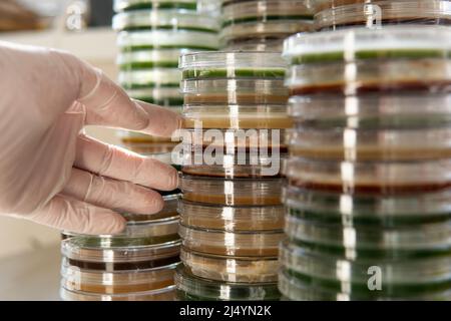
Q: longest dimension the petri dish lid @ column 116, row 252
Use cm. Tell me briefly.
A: Around 7.8 cm, longest side.
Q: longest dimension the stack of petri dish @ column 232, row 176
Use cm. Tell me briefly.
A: Around 14.4 cm, longest side.
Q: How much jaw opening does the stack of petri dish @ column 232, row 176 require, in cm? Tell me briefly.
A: Approximately 6.0 cm.
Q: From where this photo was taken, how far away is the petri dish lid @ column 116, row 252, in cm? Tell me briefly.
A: 60.5 cm or so.
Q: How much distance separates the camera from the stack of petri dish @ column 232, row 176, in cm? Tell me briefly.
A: Roughly 53.3 cm from the viewpoint.
